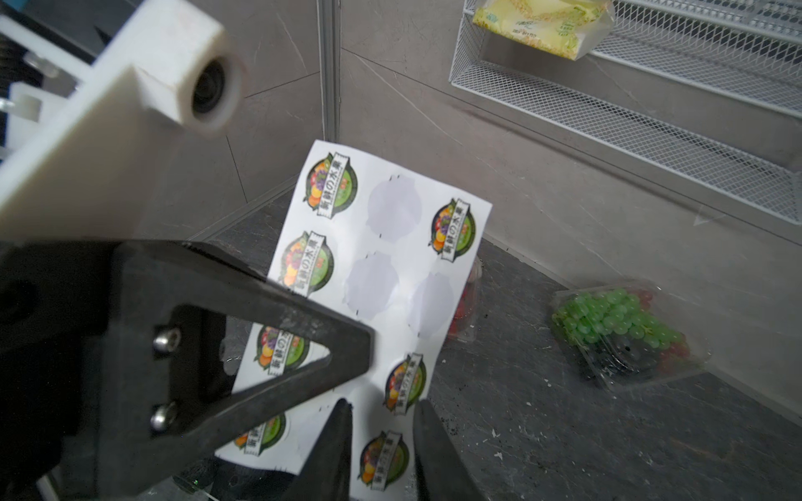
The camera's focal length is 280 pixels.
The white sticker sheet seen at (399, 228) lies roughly 6.0 cm from the fingertips.
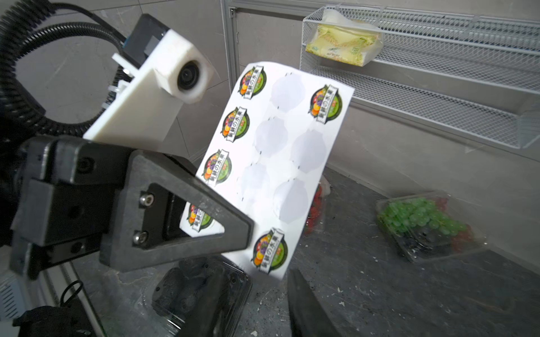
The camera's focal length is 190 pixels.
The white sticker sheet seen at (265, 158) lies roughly 6.2 cm from the fingertips.
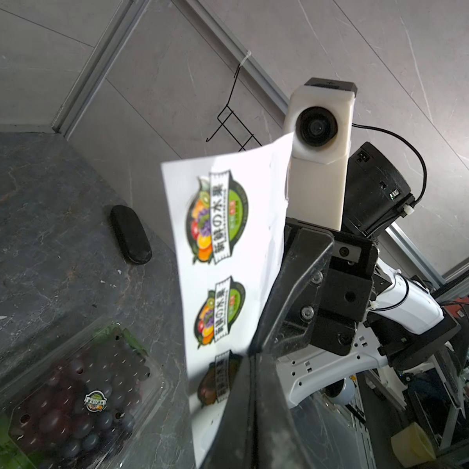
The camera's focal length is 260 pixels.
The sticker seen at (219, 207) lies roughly 6.2 cm from the fingertips.
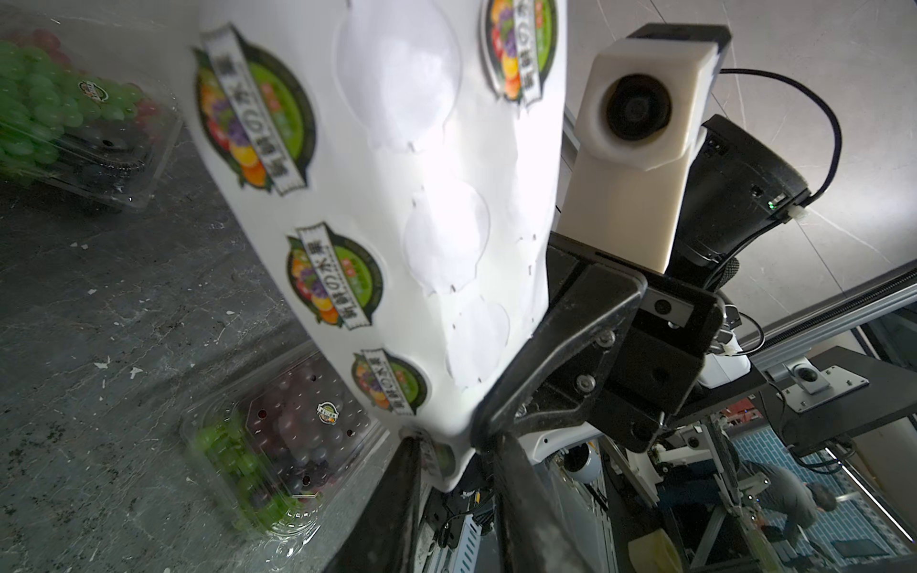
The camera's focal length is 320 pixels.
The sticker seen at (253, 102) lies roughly 9.3 cm from the fingertips.
